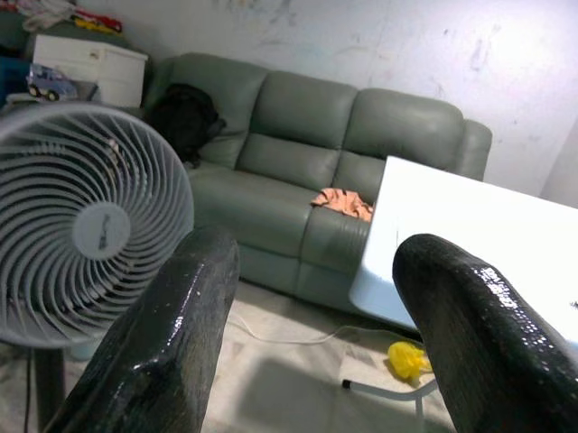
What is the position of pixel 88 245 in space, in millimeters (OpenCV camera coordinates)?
(-218, 33, 391)

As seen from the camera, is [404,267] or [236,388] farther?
[236,388]

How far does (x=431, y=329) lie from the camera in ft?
0.277

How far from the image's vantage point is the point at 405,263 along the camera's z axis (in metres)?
0.098

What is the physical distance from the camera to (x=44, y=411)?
56.0 cm

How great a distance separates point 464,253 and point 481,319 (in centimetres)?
2.0

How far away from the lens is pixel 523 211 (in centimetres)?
78.4

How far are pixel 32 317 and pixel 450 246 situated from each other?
1.373 feet

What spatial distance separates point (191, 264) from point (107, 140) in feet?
1.293

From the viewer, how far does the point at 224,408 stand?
40.06 inches

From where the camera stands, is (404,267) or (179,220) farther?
(179,220)

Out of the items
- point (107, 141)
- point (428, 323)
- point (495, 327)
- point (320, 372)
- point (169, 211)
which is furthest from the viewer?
point (320, 372)

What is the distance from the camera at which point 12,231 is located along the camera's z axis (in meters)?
0.342

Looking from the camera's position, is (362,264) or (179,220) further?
(179,220)

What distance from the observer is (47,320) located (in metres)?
0.377

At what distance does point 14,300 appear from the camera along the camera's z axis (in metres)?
0.350

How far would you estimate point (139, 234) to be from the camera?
1.473 ft

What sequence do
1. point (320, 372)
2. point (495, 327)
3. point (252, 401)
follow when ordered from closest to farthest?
point (495, 327) < point (252, 401) < point (320, 372)

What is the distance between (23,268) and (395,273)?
0.377 metres

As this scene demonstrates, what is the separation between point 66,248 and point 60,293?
50mm

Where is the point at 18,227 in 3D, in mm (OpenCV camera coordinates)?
(-259, 12, 346)

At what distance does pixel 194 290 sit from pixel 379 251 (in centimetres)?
36.4

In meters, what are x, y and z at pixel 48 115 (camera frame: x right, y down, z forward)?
(-0.240, -0.097, 0.359)
